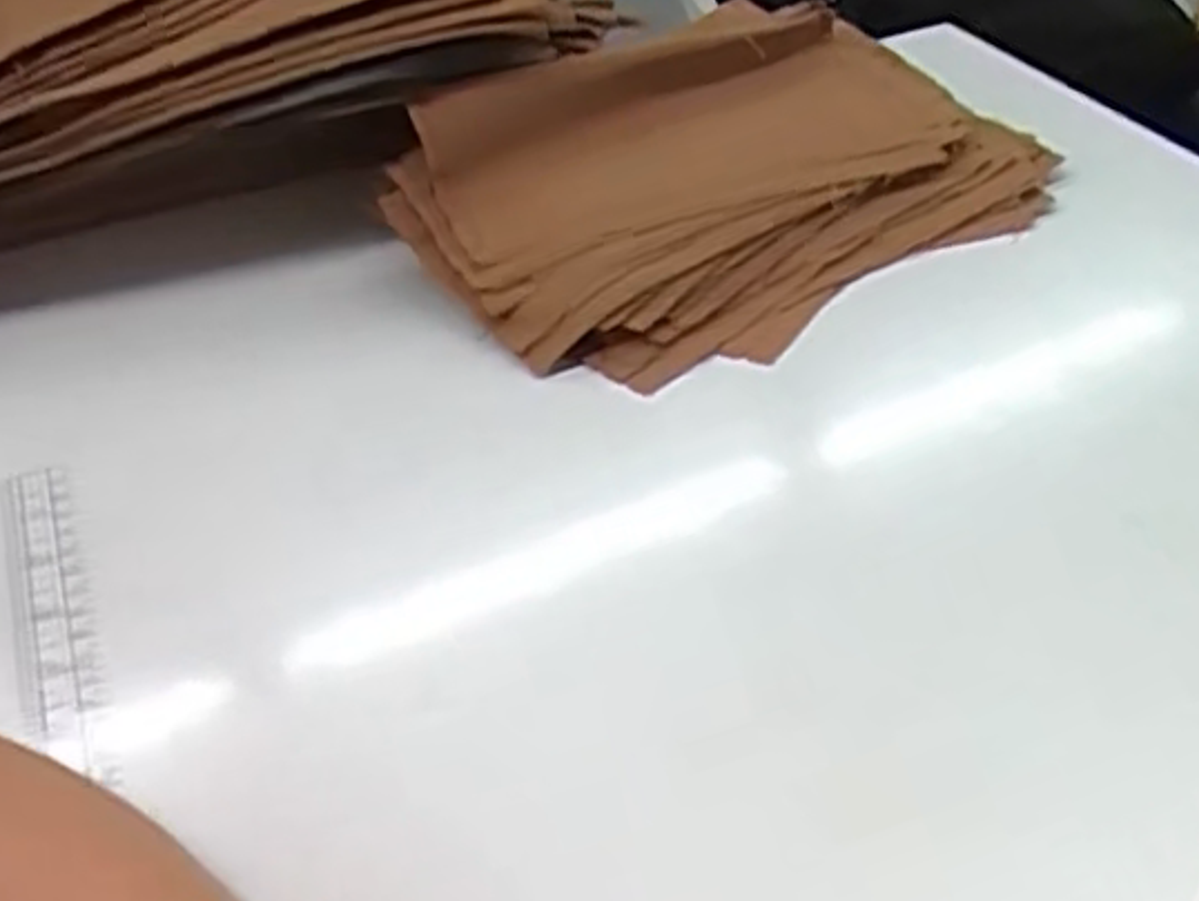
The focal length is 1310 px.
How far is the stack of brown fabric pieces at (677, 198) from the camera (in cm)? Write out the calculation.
Opposite edges: (465, 306), (1022, 133)
Physical size ≈ 24.9 cm
Apparent size = √((1022 − 465)² + (306 − 133)²) = 583 px
Depth = focal length × physical size / apparent size = 1310 × 24.9 / 583 = 56.0 cm
